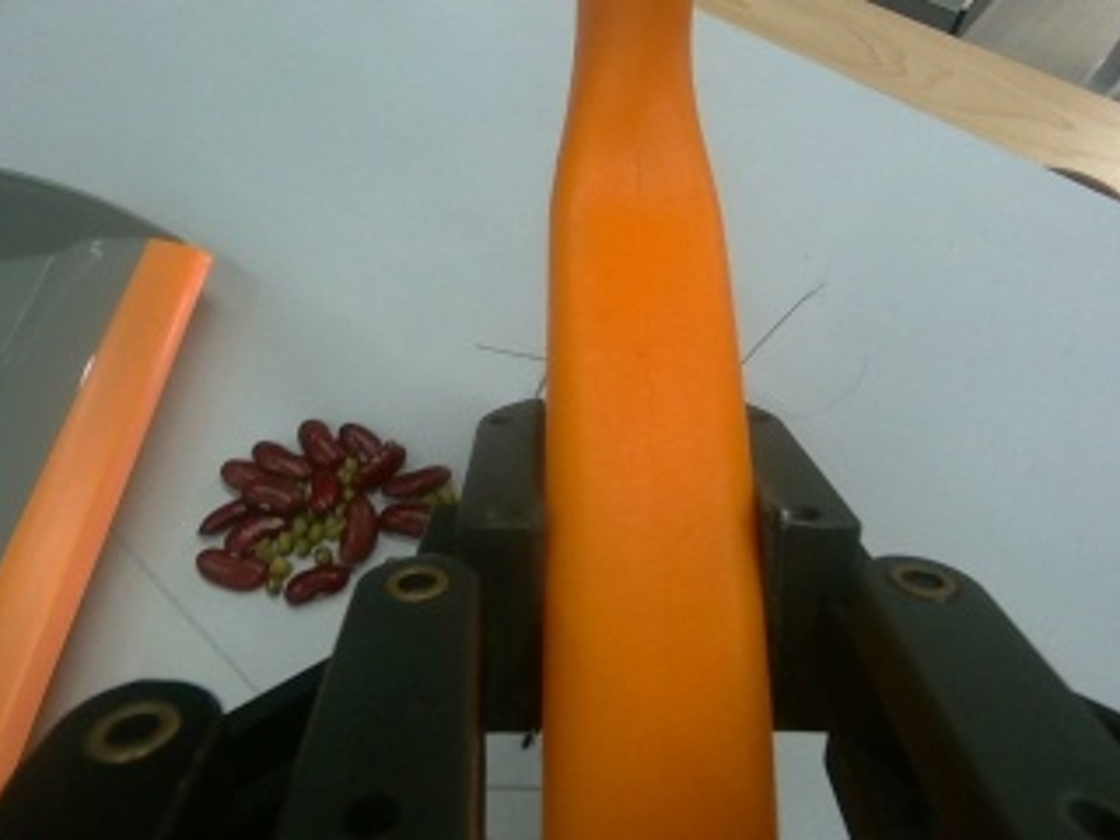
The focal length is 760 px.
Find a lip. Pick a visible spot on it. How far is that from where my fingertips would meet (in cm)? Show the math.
Where the fingertips would meet: pixel (615, 463), depth ≈ 11.2 cm
Lip: pixel (61, 526), depth ≈ 17.1 cm
Forward = object depth − fingertip depth = 17.1 − 11.2 = 5.9 cm
Right of the fingertips ≈ -12.1 cm
Down from the fingertips ≈ 1.8 cm
Straight-line distance = √(forward² + right² + down²) = √(5.9² + (-12.1)² + 1.8²) = 13.6 cm
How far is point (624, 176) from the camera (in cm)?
10.9
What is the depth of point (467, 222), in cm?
24.8
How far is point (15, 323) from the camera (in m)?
0.221
